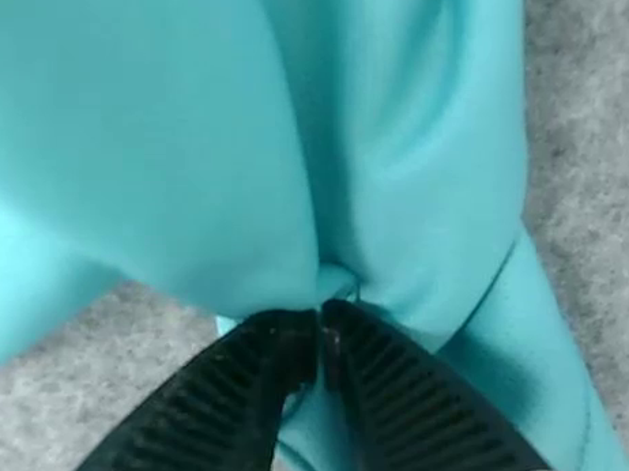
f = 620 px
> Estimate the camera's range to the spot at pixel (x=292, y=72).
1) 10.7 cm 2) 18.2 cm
1) 10.7 cm
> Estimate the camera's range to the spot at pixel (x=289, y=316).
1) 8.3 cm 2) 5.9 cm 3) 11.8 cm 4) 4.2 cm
3) 11.8 cm
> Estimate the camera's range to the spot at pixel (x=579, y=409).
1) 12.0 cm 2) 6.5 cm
1) 12.0 cm
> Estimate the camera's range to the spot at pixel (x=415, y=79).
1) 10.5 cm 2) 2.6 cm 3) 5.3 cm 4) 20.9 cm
1) 10.5 cm
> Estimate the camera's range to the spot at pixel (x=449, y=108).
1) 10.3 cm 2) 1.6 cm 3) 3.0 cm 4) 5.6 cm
1) 10.3 cm
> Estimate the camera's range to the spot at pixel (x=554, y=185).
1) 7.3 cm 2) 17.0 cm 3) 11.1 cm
3) 11.1 cm
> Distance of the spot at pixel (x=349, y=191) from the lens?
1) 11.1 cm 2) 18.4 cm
1) 11.1 cm
